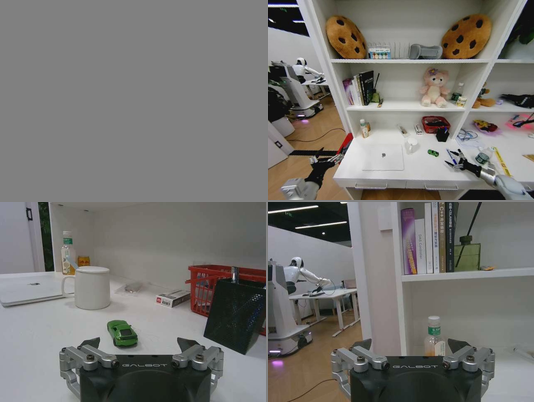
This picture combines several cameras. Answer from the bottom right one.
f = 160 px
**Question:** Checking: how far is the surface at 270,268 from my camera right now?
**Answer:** 2.15 m or so.

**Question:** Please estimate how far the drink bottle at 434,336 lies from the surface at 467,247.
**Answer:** Looks like 0.32 m.

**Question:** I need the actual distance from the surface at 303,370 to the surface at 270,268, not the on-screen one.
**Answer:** Around 1.40 m, point to point.

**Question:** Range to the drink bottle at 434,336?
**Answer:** Maybe 0.54 m.

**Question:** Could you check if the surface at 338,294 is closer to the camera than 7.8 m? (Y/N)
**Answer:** Y

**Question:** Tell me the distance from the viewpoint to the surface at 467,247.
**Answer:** I'd say 0.55 m.

